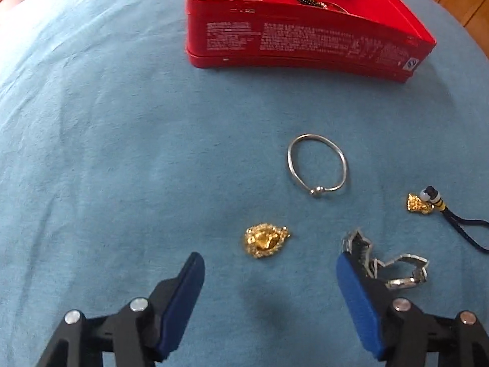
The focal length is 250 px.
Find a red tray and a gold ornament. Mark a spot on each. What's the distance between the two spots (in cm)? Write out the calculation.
Red tray: pixel (246, 17), depth ≈ 14.9 cm
Gold ornament: pixel (264, 239), depth ≈ 15.1 cm
Difference in the image plane ≈ 16.3 cm
Depth difference = 15.1 - 14.9 = 0.2 cm
Total distance = sqrt(difference in the image plane^2 + depth difference^2) = sqrt(16.3^2 + 0.2^2) = 16.3 cm
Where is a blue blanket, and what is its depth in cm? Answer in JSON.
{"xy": [102, 158], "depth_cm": 14.9}
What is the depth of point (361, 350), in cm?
14.2
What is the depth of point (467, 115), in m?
0.260
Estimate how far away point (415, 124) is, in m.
0.220
